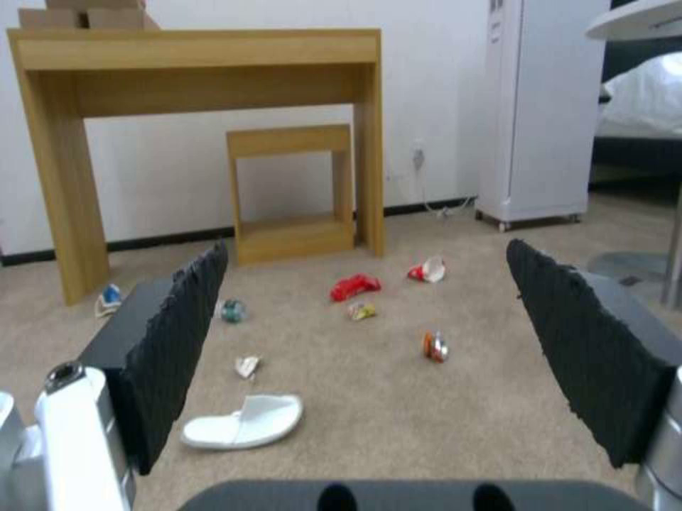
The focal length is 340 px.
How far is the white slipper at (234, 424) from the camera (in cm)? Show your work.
Physical span ≈ 26.5 cm
Opposite edges: (182, 435), (302, 411)
Span in pixels = √((302 − 182)² + (435 − 411)²) = 122 px
Depth = focal length × physical span ÷ span in pixels = 340 × 26.5 ÷ 122 = 73.9 cm
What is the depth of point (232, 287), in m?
1.444
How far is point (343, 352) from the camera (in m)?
1.018
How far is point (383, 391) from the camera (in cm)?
86.4
